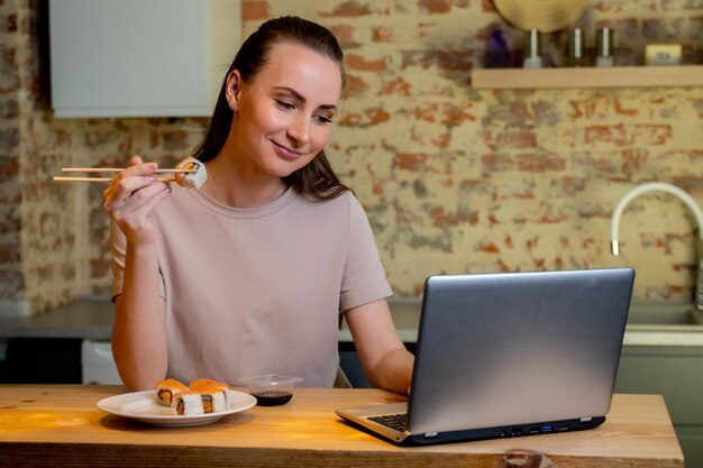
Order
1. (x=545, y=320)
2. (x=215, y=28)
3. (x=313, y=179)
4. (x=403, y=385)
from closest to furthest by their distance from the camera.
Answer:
(x=545, y=320) < (x=403, y=385) < (x=313, y=179) < (x=215, y=28)

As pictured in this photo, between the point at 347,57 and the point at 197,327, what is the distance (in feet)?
5.95

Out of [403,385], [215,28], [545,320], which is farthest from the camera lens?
[215,28]

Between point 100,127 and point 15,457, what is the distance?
2.50 metres

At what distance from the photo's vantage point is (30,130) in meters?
3.59

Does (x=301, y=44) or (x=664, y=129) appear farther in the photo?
(x=664, y=129)

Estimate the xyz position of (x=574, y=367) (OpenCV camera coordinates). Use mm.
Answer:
(348, 209, 1657)

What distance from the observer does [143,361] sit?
2.03 m

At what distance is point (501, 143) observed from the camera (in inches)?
149

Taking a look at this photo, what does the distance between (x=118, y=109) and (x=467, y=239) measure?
4.27 ft

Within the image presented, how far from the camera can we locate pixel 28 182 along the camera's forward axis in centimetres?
358

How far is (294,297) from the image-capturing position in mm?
2314

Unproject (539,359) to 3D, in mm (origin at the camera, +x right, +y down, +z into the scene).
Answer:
(287, 192, 1619)

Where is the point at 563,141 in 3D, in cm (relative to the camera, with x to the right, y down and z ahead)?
(75, -33, 375)

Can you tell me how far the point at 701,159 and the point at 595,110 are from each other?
40 centimetres

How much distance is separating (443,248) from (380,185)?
1.06 feet

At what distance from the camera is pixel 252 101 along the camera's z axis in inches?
86.4

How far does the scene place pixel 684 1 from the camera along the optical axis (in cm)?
365

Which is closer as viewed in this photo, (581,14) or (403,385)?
(403,385)

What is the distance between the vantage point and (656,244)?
12.2ft

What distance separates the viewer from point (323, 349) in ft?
7.73

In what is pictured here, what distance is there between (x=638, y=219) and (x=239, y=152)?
1.91 m

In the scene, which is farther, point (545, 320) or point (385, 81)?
point (385, 81)
